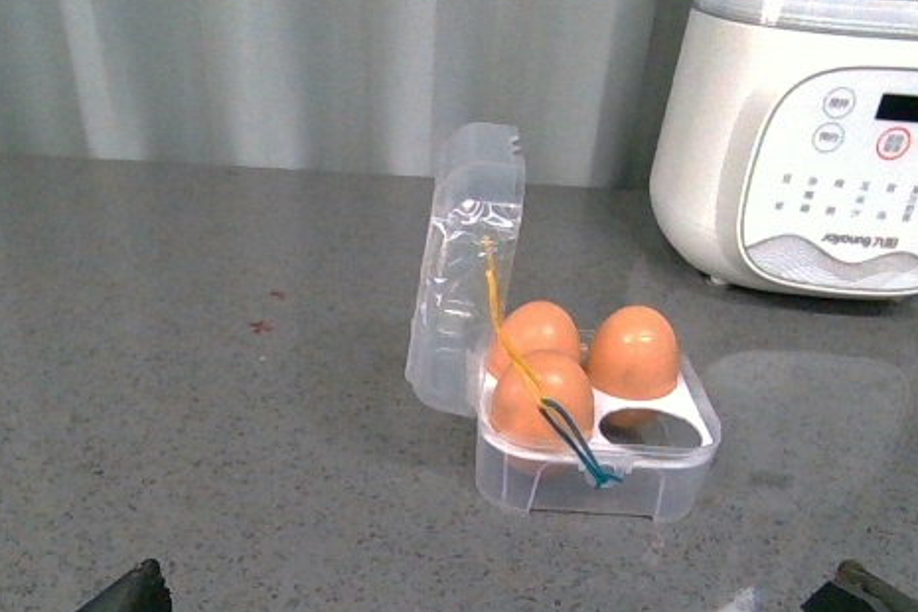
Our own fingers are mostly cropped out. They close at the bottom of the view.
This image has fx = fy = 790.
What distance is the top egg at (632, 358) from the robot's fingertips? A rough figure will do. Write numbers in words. twenty-five centimetres
